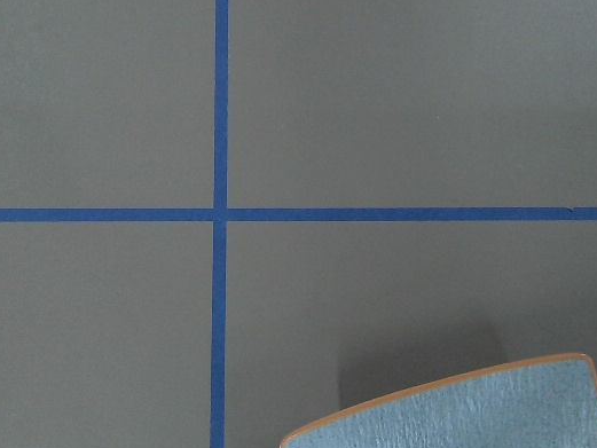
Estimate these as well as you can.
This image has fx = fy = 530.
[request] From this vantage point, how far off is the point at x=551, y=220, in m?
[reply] 0.408 m
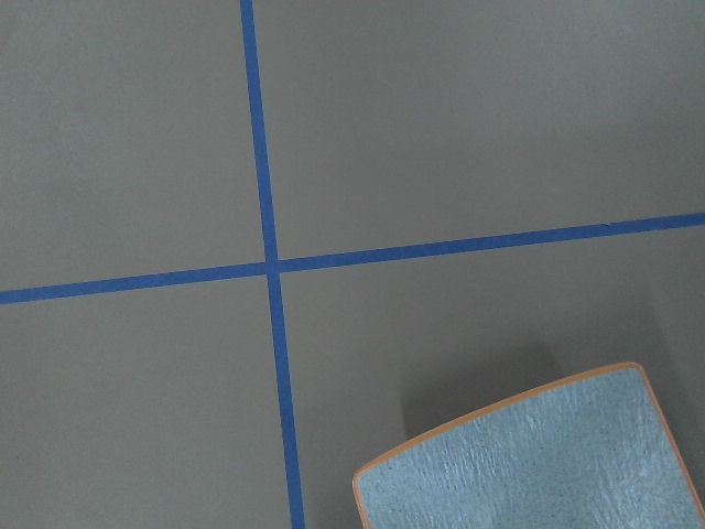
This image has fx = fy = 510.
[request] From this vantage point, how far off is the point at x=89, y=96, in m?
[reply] 0.416 m
